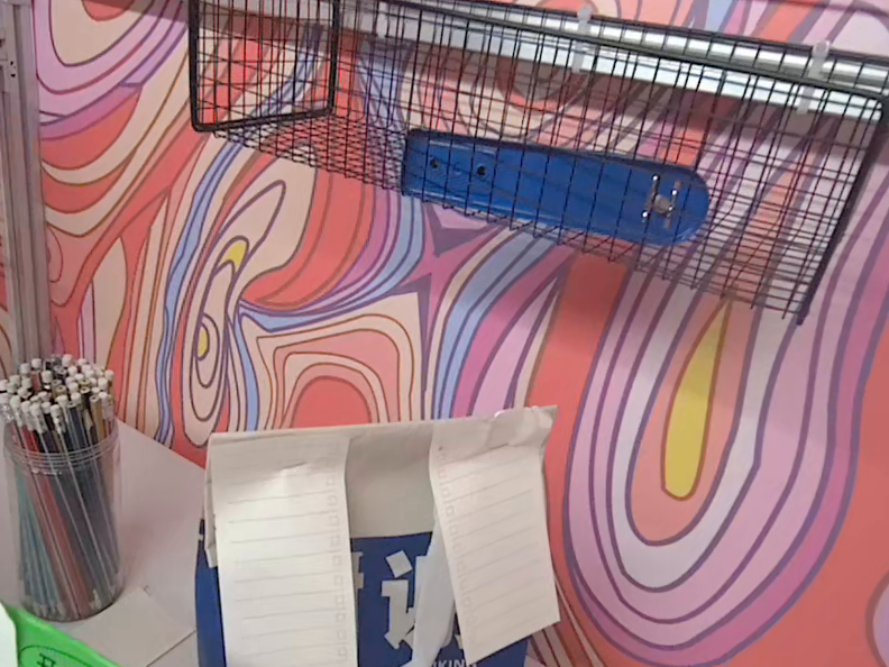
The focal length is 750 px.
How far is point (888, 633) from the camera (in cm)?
50.6
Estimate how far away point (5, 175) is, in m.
0.846
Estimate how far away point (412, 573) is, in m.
0.445
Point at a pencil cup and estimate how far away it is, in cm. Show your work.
Location: (58, 480)
Edge pixels: (16, 525), (113, 520)
Apparent size = √((113 - 16)² + (525 - 520)²) = 97 px
Actual size ≈ 7.2 cm
Distance = focal length · actual size / apparent size = 750 · 7.2 / 97 = 55.7 cm
